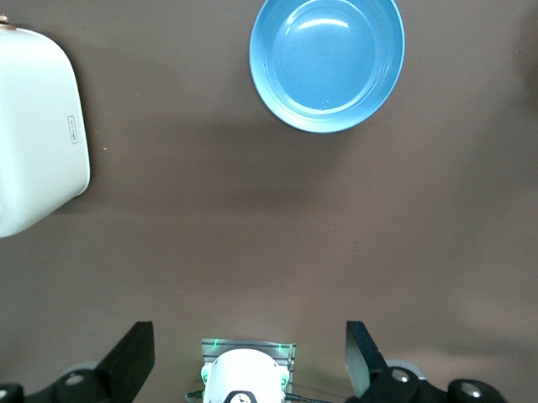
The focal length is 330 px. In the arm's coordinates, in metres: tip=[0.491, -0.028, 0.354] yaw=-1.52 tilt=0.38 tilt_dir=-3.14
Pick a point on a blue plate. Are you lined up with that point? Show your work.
Blue plate: pixel (328, 56)
Spot straight below the gripper: (268, 137)
Gap right in the image ~ 0.082 m
Gap up in the image ~ 0.110 m
Image right, in the arm's axes = (cos(yaw), sin(yaw)) = (cos(-1.52), sin(-1.52)) = (0.051, -0.999)
Image up, in the arm's axes = (-sin(yaw), cos(yaw)) = (0.999, 0.051)
Move = gap right * image right + gap up * image up = 0.082 * (0.051, -0.999) + 0.110 * (0.999, 0.051) = (0.114, -0.076) m
New position = tip + move = (0.491, -0.028) + (0.114, -0.076) = (0.605, -0.104) m
Length of the move = sqrt(0.114**2 + (-0.076)**2) = 0.137 m
Lined up (within 0.02 m)? 0.137 >= 0.02, so no
